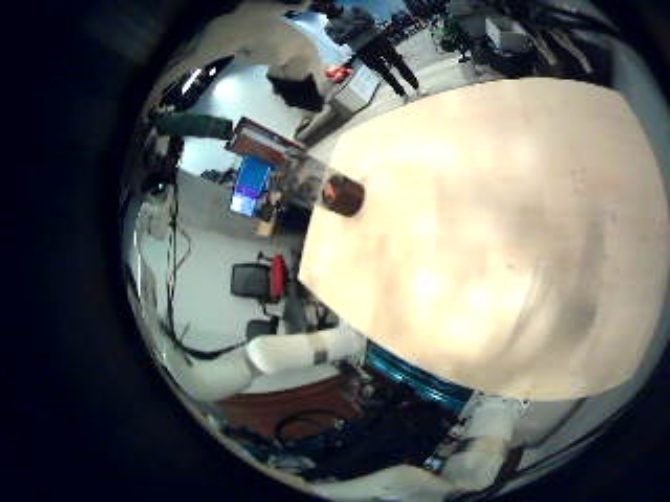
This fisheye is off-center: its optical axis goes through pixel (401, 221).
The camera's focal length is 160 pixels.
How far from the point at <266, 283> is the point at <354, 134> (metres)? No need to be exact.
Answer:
2.07 m
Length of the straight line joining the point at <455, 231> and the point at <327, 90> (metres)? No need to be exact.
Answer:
3.65 m
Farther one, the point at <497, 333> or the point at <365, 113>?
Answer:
the point at <365, 113>
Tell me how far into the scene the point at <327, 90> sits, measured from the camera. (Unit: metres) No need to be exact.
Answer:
2.32 m
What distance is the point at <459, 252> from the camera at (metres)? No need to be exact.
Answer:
0.28 m
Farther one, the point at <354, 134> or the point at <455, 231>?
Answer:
the point at <354, 134>
